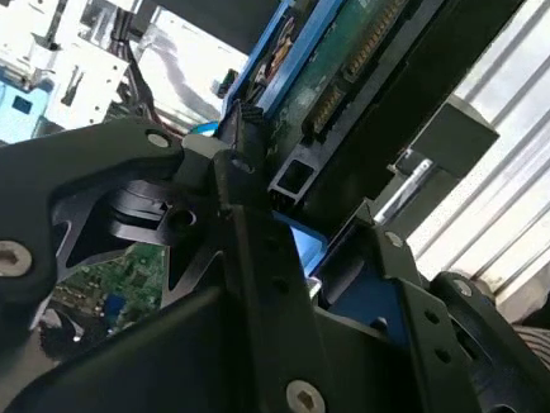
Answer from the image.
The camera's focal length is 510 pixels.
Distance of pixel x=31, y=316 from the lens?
As far as I can tell, pixel x=31, y=316 is 2.6 inches from the camera.
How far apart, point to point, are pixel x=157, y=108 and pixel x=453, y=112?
Measured point to point, pixel x=157, y=108 and pixel x=453, y=112 are 11.3 inches apart.
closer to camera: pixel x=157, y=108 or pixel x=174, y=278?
Comparing pixel x=157, y=108 and pixel x=174, y=278, the smaller distance from the camera belongs to pixel x=174, y=278.
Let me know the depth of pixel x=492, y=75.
The depth of pixel x=492, y=75 is 18.5 inches.
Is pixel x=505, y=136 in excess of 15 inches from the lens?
yes
